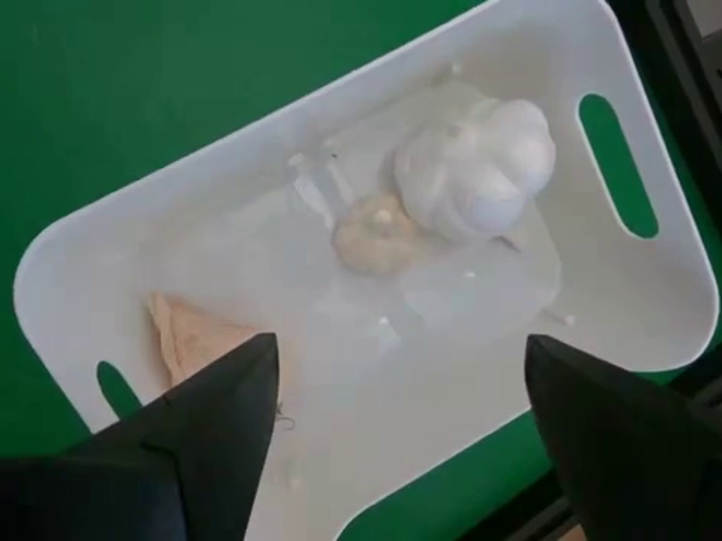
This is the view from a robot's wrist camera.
Question: Relative to the gripper's current aim, how far over and up or down is the small white garlic bulb at (477, 163)?
Answer: right 34 mm / up 31 mm

Question: how far forward along the approach axis is the small white garlic bulb at (477, 163) relative to the finger tips
Answer: 84 mm

Question: Does the squarish white bin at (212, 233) lie on the left-hand or right-hand side of the gripper?
Answer: left

